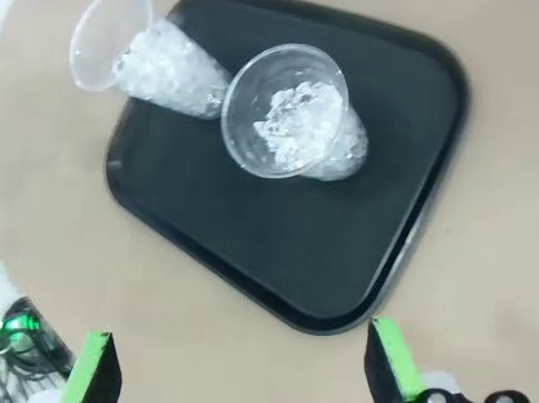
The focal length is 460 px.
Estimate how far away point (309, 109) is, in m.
0.32
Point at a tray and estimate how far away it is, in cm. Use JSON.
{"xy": [313, 249], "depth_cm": 37.8}
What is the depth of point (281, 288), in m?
0.39
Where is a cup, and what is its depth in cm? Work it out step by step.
Pixel: (290, 123)
Opposite edges: (294, 44), (294, 175)
Span in pixels = 175 - 44 = 131 px
Real span ≈ 8.8 cm
Depth = focal length * real span / span in pixels = 460 * 8.8 / 131 = 30.9 cm
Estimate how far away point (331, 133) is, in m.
0.30
